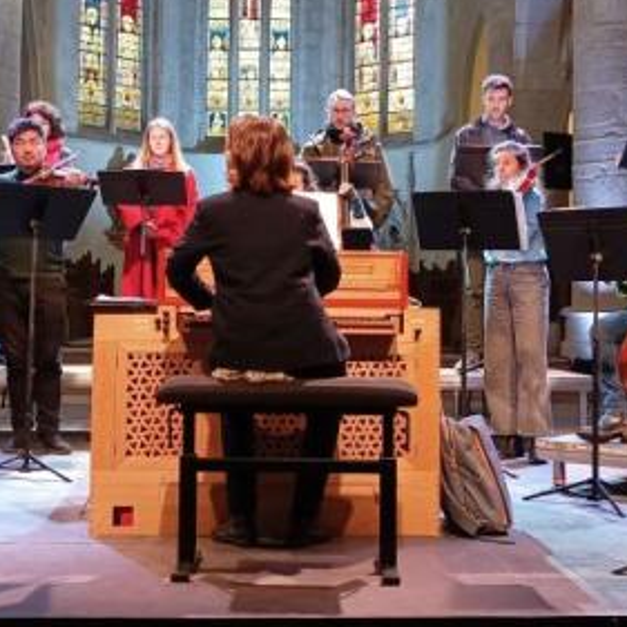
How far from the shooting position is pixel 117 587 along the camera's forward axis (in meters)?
4.21

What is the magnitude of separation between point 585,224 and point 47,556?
2.81 meters

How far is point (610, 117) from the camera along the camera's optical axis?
13133 mm

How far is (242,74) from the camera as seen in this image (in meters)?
26.5

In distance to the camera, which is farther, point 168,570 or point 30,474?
point 30,474

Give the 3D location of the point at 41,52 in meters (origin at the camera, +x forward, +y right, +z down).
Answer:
(22.60, -4.83, -4.63)

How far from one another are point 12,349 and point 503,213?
274cm

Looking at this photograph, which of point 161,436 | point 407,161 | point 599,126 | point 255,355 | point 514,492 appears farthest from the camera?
point 407,161

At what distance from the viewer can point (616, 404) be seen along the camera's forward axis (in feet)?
25.0

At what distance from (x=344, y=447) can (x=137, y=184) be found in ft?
5.72

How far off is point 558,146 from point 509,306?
7698 mm

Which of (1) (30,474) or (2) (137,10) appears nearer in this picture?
(1) (30,474)

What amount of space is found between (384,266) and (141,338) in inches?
41.8

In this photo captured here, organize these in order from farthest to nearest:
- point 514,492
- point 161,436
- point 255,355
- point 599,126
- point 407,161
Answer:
1. point 407,161
2. point 599,126
3. point 514,492
4. point 161,436
5. point 255,355

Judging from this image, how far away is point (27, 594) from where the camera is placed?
4.06 meters

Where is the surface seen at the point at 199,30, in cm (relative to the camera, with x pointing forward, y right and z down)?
(2644, -236, -588)

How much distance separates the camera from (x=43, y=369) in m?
7.22

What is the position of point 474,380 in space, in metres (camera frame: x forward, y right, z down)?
(8.37, 1.03, 0.43)

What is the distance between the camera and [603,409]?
26.0 feet

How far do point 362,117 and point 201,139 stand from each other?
11.1ft

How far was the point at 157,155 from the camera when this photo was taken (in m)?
6.99

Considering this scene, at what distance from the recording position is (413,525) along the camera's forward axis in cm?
543

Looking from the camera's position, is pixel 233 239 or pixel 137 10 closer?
pixel 233 239
